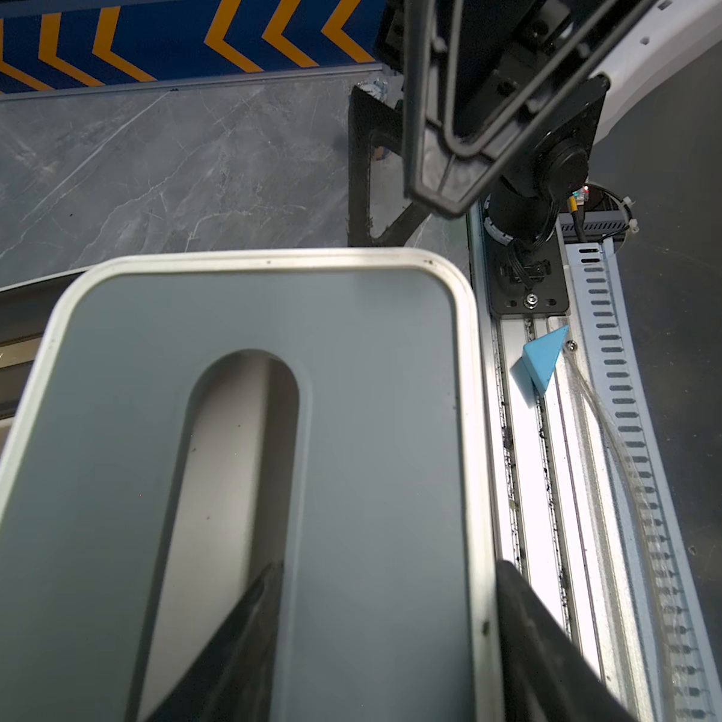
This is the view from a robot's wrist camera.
The gripper-frame move from the fingertips to the top tissue box located at (375,387) is 0.4 centimeters to the left, 3.3 centimeters up and 2.8 centimeters forward.
